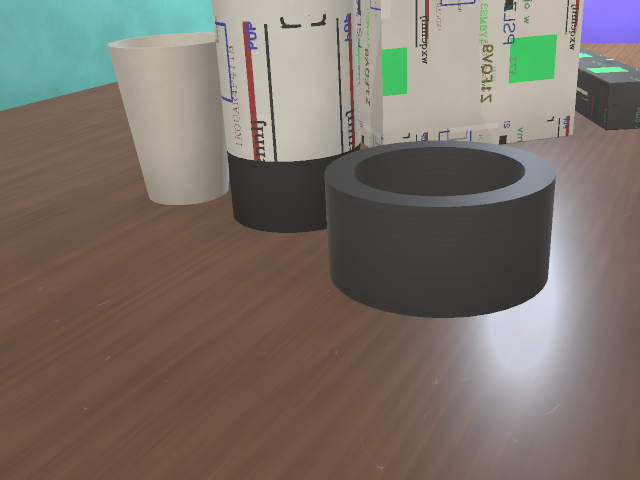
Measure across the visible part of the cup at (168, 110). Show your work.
Physical size ~ 11.1 cm
Edges: (161, 35), (178, 204)
Size in the image = sqrt((178 - 161)**2 + (204 - 35)**2) = 170 px
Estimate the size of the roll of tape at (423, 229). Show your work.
Physical size ~ 9.5 cm
Edges: (327, 229), (551, 229)
Size in the image = 551 - 327 = 224 px
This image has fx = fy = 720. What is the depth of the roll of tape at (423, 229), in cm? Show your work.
Distance = focal length * physical size / size in the image = 720 * 9.5 / 224 = 30.5 cm
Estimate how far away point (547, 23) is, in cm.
51.1
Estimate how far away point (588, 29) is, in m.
1.003
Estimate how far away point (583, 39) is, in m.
1.011
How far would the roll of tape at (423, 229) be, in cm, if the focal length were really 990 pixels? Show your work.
Distance = focal length * physical size / size in the image = 990 * 9.5 / 224 = 42.0 cm
